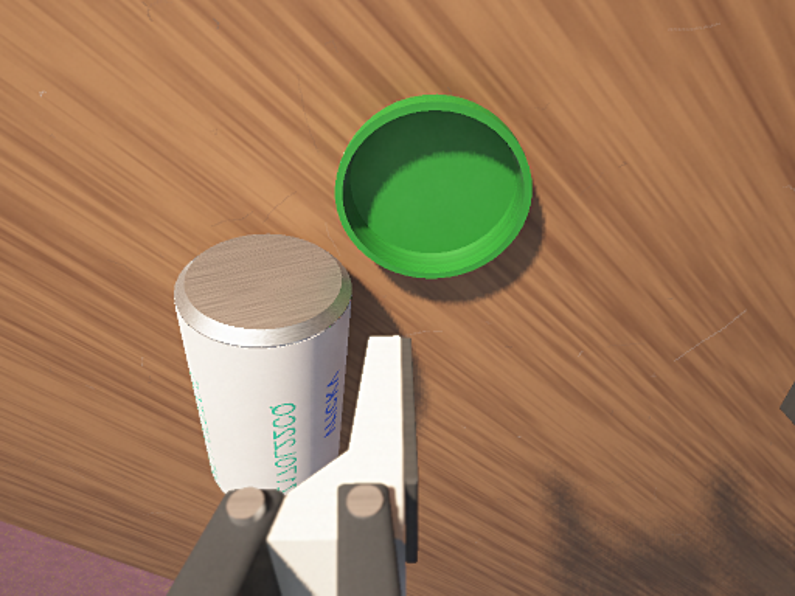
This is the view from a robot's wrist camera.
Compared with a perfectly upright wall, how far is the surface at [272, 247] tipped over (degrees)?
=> 0 deg
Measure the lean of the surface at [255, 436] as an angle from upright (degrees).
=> 88 deg
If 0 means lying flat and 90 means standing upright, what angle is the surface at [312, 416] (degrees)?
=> 44 deg
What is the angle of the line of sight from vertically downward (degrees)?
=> 40 deg
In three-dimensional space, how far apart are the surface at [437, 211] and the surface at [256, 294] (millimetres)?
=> 78 millimeters
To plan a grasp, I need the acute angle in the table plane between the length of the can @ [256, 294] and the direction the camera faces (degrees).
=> 4 deg
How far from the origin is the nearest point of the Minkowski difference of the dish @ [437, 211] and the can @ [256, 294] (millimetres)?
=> 10 millimeters
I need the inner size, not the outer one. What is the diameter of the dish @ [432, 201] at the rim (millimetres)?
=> 68 millimeters
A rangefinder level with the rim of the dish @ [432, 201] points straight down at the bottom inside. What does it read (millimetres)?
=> 12 millimeters
